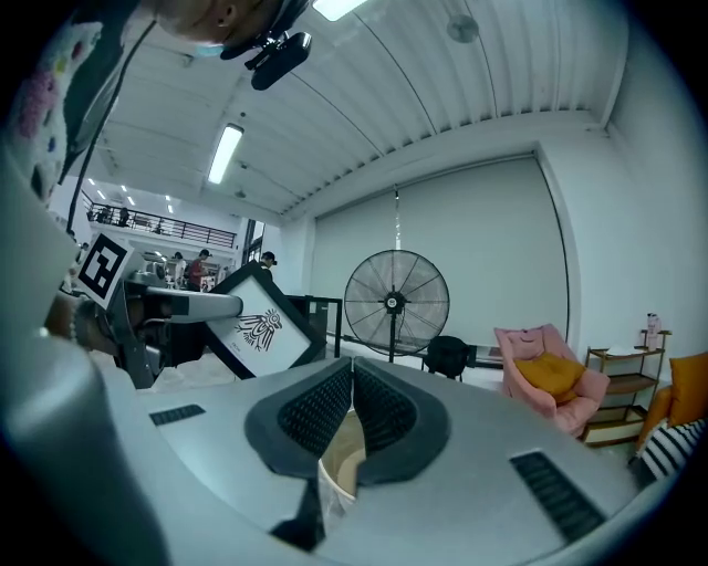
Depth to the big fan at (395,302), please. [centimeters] 120.1 cm
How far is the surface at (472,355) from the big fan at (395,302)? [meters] 1.031 m
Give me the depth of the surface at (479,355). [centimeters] 135.4 cm
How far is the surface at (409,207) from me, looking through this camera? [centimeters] 193.5 cm
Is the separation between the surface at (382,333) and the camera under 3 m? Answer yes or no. Yes
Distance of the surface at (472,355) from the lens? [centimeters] 134.1 cm
